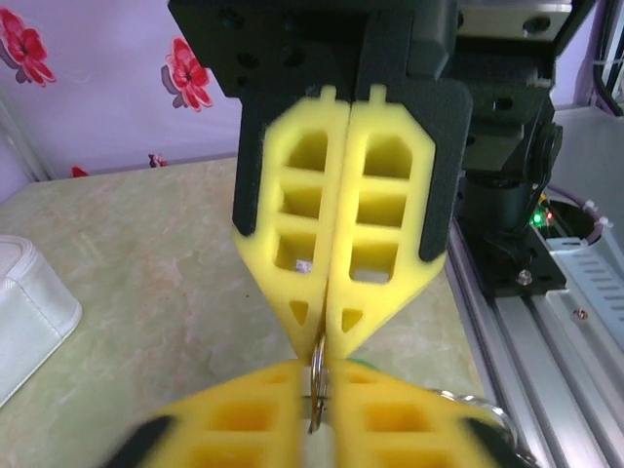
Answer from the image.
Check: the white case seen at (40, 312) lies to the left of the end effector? yes
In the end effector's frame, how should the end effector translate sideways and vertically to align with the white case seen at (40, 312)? 25.4 centimetres left and 16.0 centimetres down
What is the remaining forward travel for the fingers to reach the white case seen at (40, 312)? 19.5 centimetres
